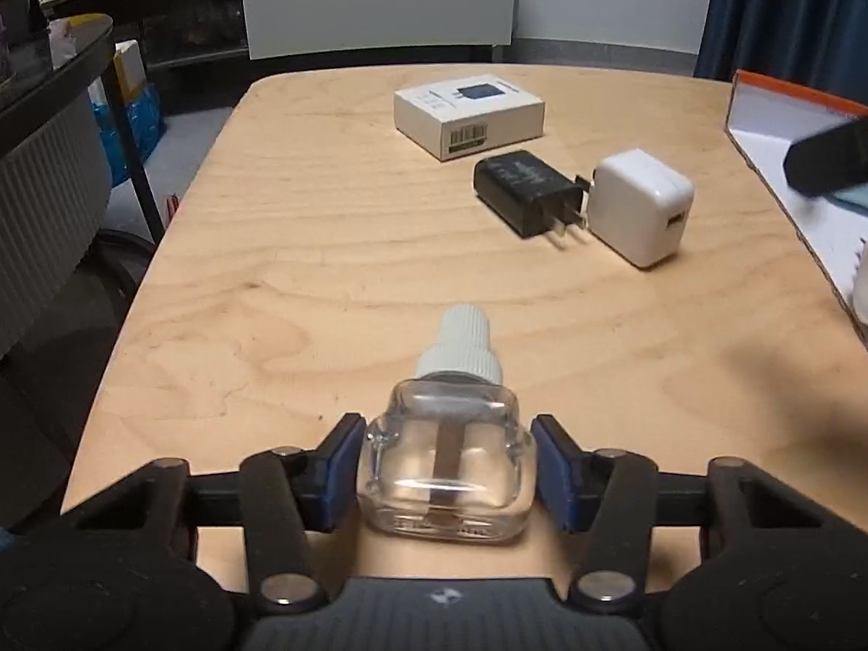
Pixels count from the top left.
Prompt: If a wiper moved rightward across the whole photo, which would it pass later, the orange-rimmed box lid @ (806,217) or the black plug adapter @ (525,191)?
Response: The orange-rimmed box lid.

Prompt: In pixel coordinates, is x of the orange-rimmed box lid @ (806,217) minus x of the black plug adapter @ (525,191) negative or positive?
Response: Positive.

